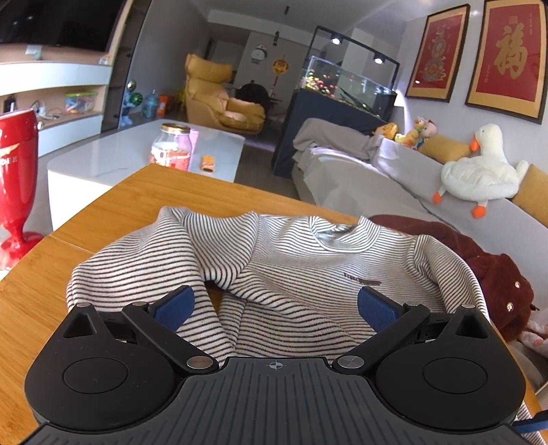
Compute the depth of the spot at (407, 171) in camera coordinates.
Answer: 61.7 inches
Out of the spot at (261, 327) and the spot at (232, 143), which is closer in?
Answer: the spot at (261, 327)
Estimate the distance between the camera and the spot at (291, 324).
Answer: 6.8 inches
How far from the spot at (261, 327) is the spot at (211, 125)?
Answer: 85.0 inches
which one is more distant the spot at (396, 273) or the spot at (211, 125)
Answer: the spot at (211, 125)
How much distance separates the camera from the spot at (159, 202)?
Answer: 11.9 inches
